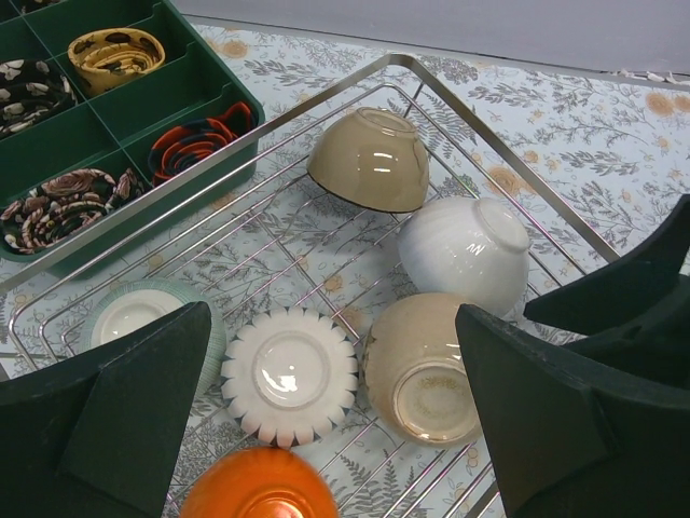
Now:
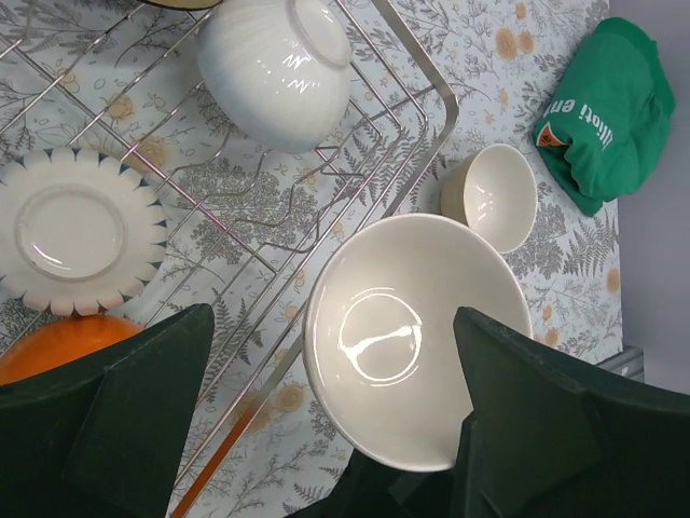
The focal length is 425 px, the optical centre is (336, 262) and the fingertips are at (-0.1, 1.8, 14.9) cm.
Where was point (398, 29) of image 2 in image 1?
[576, 225]
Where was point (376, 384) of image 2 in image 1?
out of view
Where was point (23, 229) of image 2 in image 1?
[258, 360]
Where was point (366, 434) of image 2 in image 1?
out of view
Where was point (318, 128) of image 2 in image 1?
[497, 303]
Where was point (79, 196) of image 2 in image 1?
[301, 341]
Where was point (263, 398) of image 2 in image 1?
out of view
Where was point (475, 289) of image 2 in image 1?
out of view
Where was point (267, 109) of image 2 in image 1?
[452, 284]
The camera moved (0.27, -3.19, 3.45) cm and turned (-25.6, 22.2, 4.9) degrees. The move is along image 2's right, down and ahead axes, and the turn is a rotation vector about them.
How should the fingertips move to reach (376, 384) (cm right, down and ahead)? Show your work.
Same point in image 1: out of view, so can't triangulate
Estimated depth ≈ 22.2 cm
Right of the camera = (x - centre x) * depth / focal length = (376 - 336) * 22.2 / 425 = 2.1 cm
Down from the camera = (y - centre y) * depth / focal length = (384 - 262) * 22.2 / 425 = 6.4 cm
From the fingertips = (right, down, depth) - fingertips = (2.1, 6.4, 22.2) - (-0.1, 1.8, 14.9) = (2.2, 4.6, 7.3) cm
Between the fingers? no
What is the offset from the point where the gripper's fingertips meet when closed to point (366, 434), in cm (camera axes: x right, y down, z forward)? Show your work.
Same point in image 1: out of view, so can't triangulate
Estimated depth ≈ 18.8 cm
Right of the camera = (x - centre x) * depth / focal length = (366 - 336) * 18.8 / 425 = 1.3 cm
Down from the camera = (y - centre y) * depth / focal length = (434 - 262) * 18.8 / 425 = 7.6 cm
From the fingertips = (right, down, depth) - fingertips = (1.3, 7.6, 18.8) - (-0.1, 1.8, 14.9) = (1.4, 5.8, 3.9) cm
Between the fingers? no
